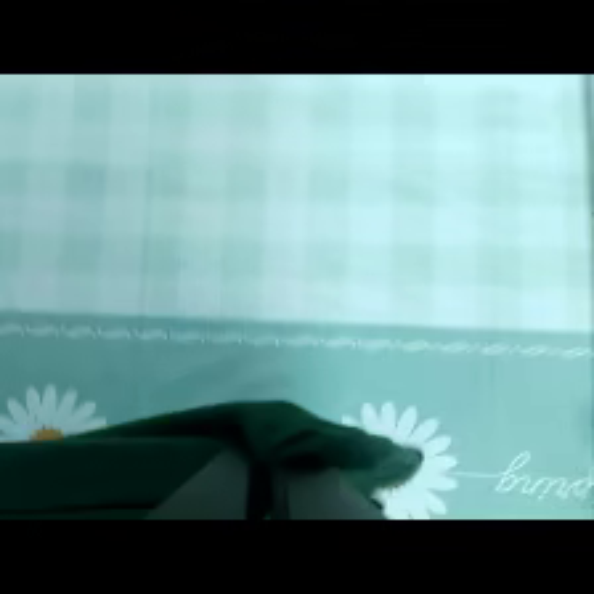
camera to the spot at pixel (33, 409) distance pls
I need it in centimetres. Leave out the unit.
58.5
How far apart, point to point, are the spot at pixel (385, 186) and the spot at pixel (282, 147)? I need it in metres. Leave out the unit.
0.109
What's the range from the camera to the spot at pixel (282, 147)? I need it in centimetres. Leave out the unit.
60.0
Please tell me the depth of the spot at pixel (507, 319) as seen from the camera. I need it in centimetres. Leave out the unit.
57.3
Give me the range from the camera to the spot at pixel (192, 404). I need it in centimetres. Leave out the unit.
57.9
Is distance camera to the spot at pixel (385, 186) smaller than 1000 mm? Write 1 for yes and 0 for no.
1
